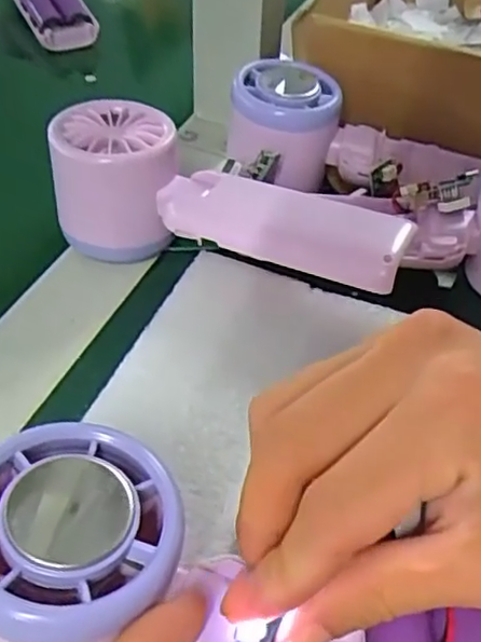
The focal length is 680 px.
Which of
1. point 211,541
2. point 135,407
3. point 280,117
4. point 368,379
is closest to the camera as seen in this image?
point 368,379

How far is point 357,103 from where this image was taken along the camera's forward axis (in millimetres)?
375

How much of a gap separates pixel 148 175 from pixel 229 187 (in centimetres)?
3.5

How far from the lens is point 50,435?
0.184 m

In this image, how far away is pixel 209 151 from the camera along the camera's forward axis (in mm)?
394

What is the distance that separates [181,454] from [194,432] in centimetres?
1.0

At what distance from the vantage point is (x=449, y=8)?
1.611 ft

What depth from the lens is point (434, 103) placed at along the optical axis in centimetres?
35.9

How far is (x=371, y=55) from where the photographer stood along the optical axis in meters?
0.351

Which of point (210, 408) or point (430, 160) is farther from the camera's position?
point (430, 160)

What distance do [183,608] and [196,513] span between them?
0.212ft

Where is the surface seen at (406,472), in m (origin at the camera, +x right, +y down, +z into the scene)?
(0.036, 0.033, 0.147)

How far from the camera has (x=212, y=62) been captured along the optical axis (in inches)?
15.97

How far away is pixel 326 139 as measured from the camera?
33.8 centimetres

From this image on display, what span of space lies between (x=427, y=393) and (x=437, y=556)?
4.4 cm

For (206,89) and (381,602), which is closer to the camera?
(381,602)

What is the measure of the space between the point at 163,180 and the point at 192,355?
0.083 m

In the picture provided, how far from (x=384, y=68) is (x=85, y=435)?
0.260 m

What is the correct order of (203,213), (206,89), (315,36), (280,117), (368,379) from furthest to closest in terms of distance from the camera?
(206,89) → (315,36) → (280,117) → (203,213) → (368,379)

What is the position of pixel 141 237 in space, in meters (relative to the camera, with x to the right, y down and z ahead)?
(-0.044, -0.038, 0.315)

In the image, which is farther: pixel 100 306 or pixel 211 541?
pixel 100 306

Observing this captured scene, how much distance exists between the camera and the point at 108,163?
0.291 metres

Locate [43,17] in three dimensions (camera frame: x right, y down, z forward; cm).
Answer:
(-13.2, -20.3, 47.4)
